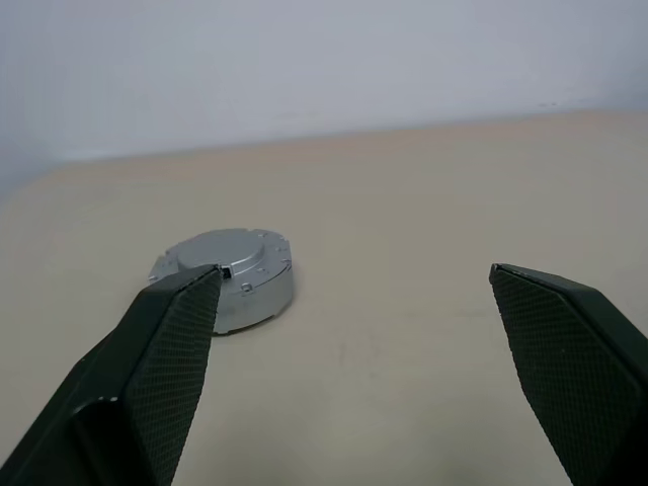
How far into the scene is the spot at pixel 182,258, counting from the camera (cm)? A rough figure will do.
Approximately 23 cm
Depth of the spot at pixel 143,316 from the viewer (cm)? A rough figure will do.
Approximately 7 cm
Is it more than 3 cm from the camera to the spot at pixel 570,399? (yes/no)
Yes
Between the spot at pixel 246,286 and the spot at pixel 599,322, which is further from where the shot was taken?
The spot at pixel 246,286
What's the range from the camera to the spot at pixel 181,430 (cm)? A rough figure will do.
Approximately 7 cm
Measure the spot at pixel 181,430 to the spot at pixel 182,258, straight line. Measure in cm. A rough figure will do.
Approximately 17 cm
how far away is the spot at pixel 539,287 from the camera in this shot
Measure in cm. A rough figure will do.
Approximately 8 cm
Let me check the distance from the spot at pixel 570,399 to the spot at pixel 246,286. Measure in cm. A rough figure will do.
Approximately 17 cm
